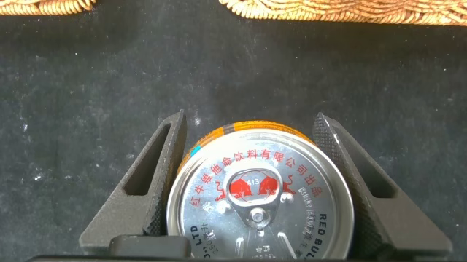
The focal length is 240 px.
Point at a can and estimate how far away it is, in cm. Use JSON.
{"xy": [260, 204], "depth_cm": 8.2}
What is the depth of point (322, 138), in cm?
11.9
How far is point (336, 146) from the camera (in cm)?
10.1
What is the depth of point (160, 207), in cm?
8.3
